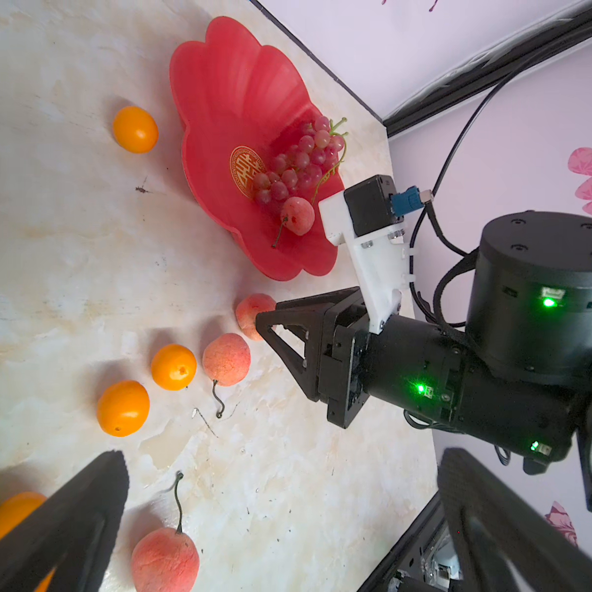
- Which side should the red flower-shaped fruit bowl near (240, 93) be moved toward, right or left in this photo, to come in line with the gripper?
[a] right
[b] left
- a
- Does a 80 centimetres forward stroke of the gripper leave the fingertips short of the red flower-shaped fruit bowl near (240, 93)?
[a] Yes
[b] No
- b
